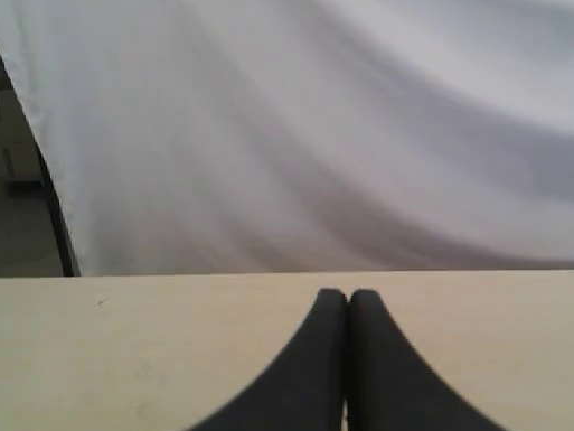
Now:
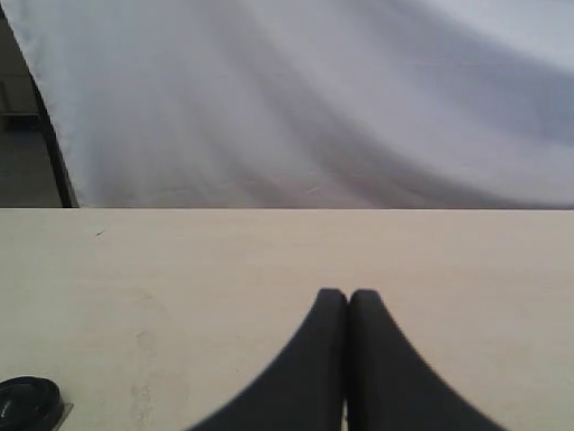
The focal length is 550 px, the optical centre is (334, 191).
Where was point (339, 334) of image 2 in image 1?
on the gripper
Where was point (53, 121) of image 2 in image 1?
[56, 188]
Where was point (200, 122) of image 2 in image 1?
[202, 186]
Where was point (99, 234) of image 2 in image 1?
[100, 302]
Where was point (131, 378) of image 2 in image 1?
out of view
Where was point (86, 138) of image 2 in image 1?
[89, 204]
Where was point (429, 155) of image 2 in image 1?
[428, 214]
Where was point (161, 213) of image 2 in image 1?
[163, 279]
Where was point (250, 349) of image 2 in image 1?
hidden
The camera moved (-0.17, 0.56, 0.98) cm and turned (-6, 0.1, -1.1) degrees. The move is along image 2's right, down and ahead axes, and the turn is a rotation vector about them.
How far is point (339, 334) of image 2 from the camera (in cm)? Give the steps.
In image 1: it moves with the camera, so can't triangulate
Depth: about 9.5 cm
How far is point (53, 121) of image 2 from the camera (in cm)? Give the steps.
In image 1: (56, 188)
Lens distortion: small
Corrected for the turn = (56, 188) rotated by (6, -0.1, 1.1) degrees = (54, 125)
Disparity in y = 125 - 121 = 4 px, too small to triangulate
Depth: about 106.0 cm
